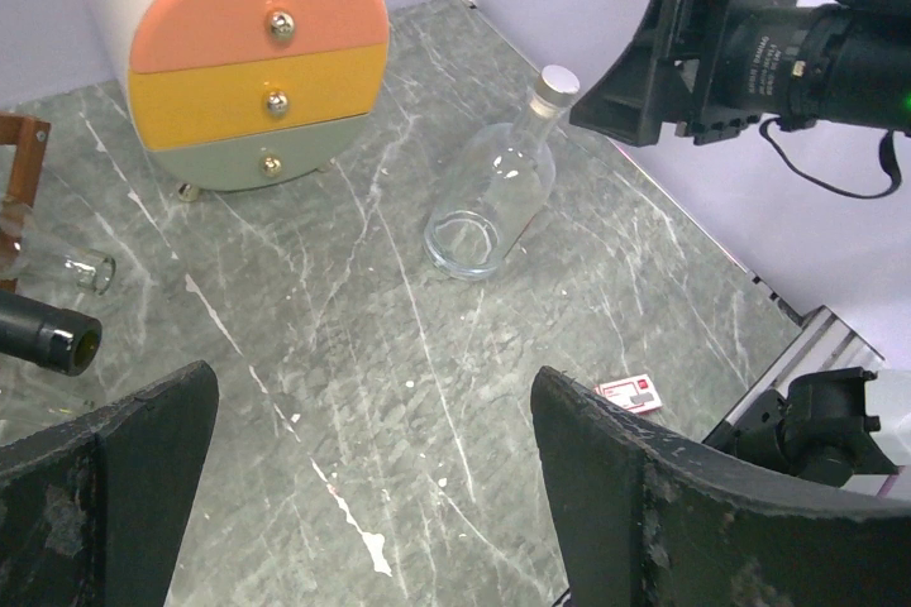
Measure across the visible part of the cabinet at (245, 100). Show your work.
Actual size ~ 22.6 cm
Edge pixels: (128, 100), (376, 100)
Apparent size = 376 - 128 = 248 px
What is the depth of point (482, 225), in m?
0.537
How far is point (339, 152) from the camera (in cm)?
58.2
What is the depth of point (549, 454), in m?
0.131
